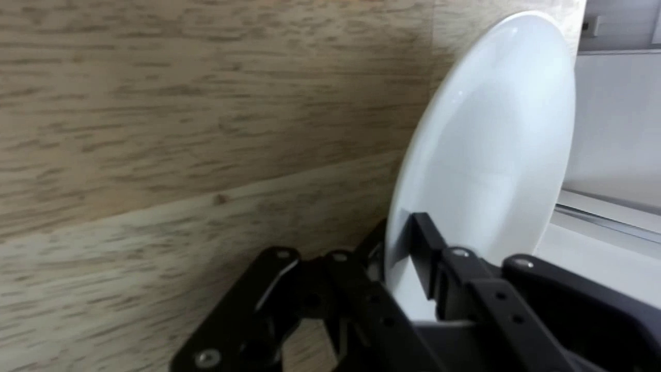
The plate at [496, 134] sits nineteen centimetres from the camera.
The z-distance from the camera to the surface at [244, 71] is eleven centimetres.
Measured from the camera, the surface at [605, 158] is ninety-eight centimetres away.
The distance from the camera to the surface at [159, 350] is twelve centimetres.
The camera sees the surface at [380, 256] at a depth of thirteen centimetres.
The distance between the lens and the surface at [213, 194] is twelve centimetres.
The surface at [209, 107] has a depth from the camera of eleven centimetres.
